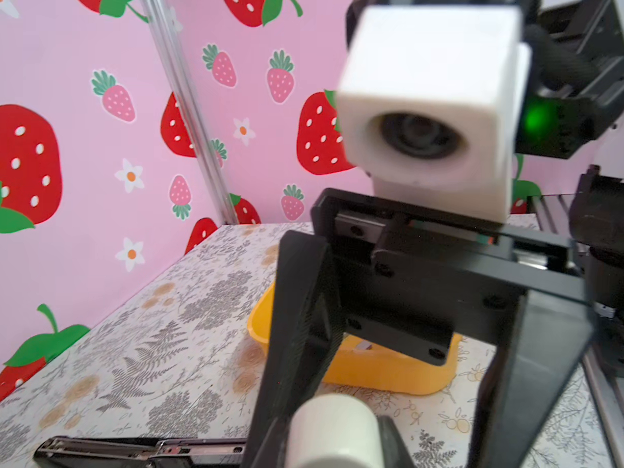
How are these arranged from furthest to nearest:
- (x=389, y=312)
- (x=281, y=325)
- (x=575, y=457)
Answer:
1. (x=575, y=457)
2. (x=389, y=312)
3. (x=281, y=325)

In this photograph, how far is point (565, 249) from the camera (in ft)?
0.37

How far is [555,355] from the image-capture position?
3.61 inches

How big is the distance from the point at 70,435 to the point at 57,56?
1.849ft

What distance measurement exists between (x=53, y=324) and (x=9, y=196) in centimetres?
20.2

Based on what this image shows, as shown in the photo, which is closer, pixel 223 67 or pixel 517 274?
pixel 517 274

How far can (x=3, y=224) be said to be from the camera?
548 mm

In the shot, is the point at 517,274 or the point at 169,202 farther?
the point at 169,202

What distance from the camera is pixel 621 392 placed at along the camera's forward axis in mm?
291

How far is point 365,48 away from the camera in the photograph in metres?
0.07

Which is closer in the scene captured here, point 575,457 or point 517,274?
point 517,274

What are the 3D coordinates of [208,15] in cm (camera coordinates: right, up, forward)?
(-21.5, 42.9, 73.9)

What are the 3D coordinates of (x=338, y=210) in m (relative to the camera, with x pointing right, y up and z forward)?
(0.012, 0.009, 0.150)

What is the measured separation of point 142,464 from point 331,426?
35.1 centimetres

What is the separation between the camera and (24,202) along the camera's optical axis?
57.2cm

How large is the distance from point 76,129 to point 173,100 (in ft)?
0.79

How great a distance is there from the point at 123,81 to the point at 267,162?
32.5 cm

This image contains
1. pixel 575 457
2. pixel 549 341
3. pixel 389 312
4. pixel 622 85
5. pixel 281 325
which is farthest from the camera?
pixel 575 457

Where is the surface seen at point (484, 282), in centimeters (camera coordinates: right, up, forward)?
(5.8, -1.5, 11.1)

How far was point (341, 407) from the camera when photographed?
7.8cm

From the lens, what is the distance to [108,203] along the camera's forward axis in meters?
0.69

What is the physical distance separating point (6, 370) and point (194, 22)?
0.68 metres

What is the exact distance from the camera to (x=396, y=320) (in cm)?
15.6
